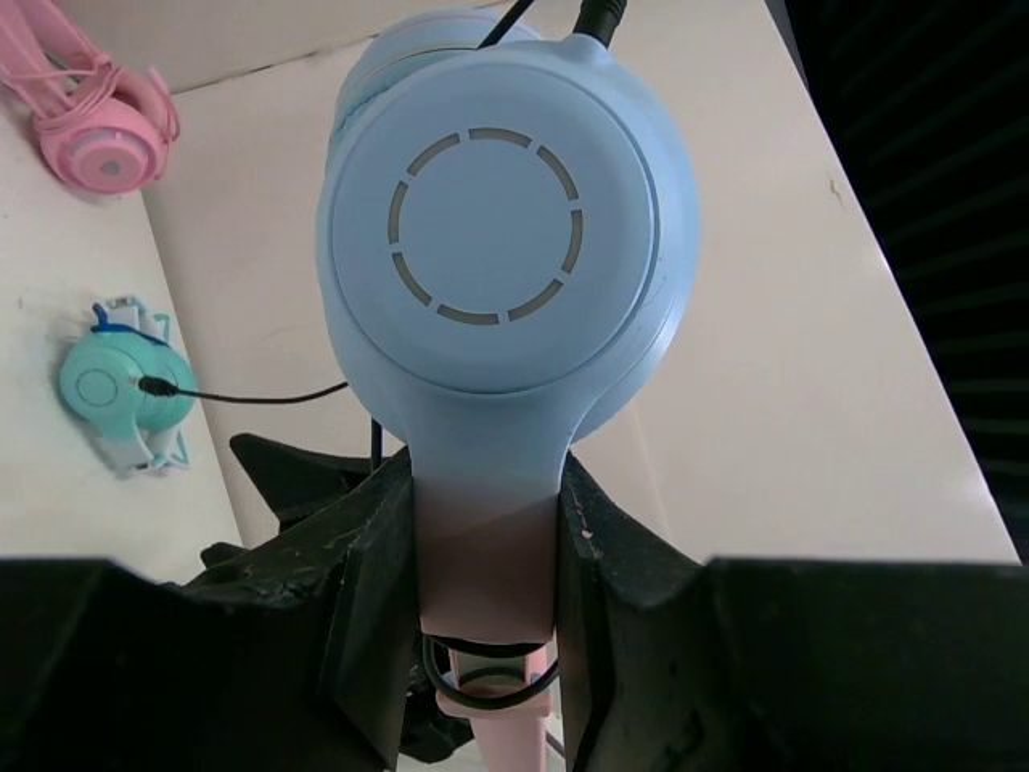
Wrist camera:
1. Not the length, the width: how wide is the headphones at <508, 216>, in centimetres?
Around 6.2 centimetres across.
2. Give the true size of the headphones at <508, 216> along its longest axis. Report lengths in centimetres.
Probably 11.5 centimetres.
3. What distance separates the headphones at <508, 216> from the camera, in centimetres?
That's 10.7 centimetres.
